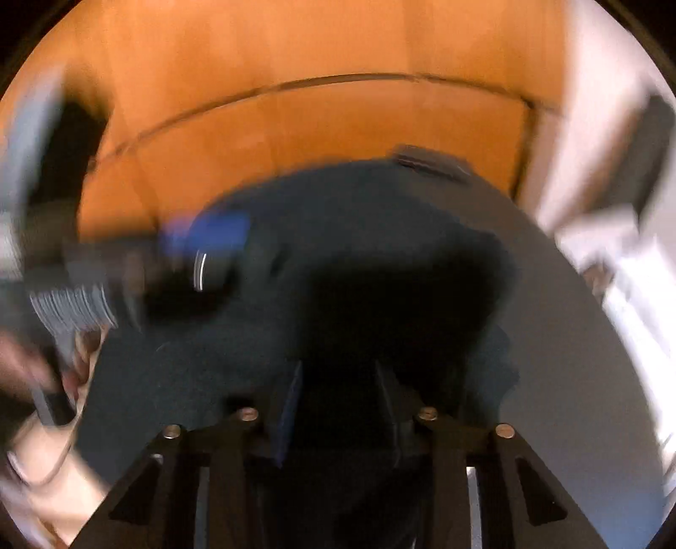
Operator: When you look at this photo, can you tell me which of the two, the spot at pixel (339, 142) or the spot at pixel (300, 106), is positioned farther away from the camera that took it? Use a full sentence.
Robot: Depth comparison of the spot at pixel (339, 142) and the spot at pixel (300, 106): the farther is the spot at pixel (339, 142).
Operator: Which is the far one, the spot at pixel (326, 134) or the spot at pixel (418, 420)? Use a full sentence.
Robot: Seen from the camera, of the spot at pixel (326, 134) and the spot at pixel (418, 420) the further one is the spot at pixel (326, 134).
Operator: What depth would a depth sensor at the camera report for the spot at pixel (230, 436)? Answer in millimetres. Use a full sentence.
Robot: The camera depth at the spot at pixel (230, 436) is 66 mm.
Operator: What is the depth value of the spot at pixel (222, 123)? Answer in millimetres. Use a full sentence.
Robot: Seen from the camera, the spot at pixel (222, 123) lies at a depth of 459 mm.
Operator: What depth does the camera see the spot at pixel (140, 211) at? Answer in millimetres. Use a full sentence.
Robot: Along the camera's viewing axis, the spot at pixel (140, 211) is 553 mm out.
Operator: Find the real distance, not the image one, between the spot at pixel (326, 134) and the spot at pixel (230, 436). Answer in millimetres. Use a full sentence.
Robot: The Euclidean distance from the spot at pixel (326, 134) to the spot at pixel (230, 436) measures 641 mm.
